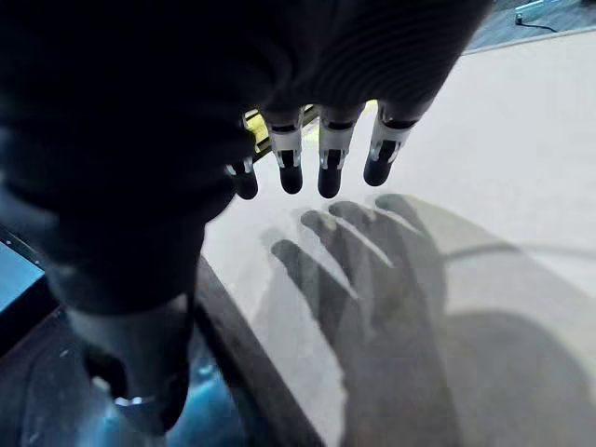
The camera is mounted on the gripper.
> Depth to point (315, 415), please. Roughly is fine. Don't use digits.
Ten centimetres
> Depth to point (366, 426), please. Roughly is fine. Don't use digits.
Nine centimetres
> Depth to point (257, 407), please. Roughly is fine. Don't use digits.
Twelve centimetres
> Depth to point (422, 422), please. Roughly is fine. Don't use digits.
Eight centimetres
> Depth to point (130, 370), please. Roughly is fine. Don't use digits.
Eight centimetres
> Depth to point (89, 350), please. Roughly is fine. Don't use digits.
Seven centimetres
